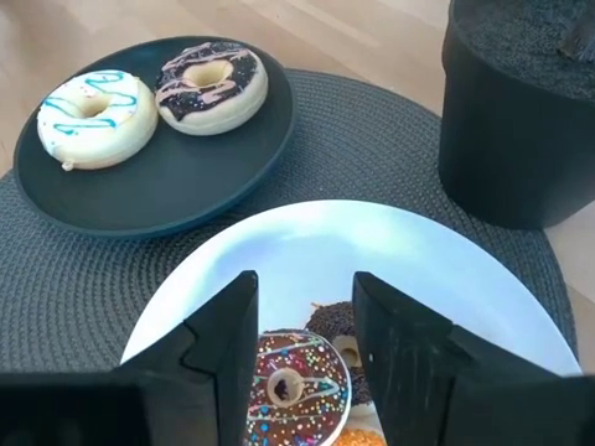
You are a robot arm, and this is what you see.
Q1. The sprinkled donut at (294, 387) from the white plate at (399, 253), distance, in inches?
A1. Somewhere around 4.0 inches.

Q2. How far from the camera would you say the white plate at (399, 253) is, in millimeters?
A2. That's 224 millimeters.

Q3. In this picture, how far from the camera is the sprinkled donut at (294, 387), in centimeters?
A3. 15.6 centimeters.

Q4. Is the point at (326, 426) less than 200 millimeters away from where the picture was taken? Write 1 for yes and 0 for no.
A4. 1

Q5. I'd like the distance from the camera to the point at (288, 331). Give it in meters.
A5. That's 0.165 meters.

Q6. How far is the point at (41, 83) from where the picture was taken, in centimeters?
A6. Maybe 36.2 centimeters.

